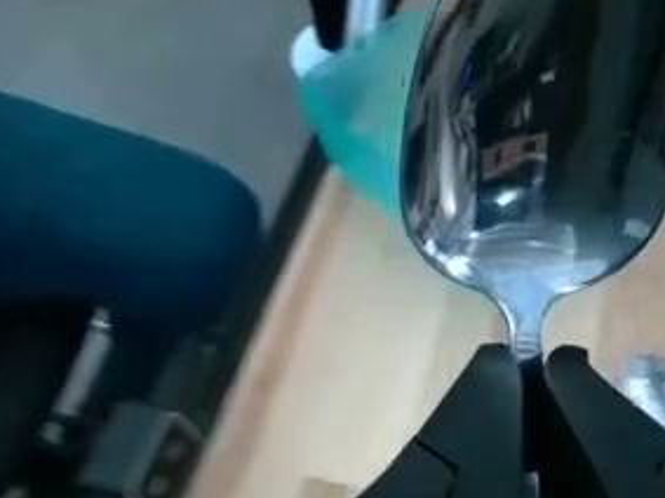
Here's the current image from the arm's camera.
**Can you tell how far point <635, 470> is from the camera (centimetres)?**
~6.5 cm

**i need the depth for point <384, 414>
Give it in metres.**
~0.401 m

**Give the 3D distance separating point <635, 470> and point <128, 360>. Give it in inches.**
~28.4 in

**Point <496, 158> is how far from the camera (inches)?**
~4.3 in

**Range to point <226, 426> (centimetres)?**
~41.3 cm

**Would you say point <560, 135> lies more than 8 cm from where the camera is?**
Yes

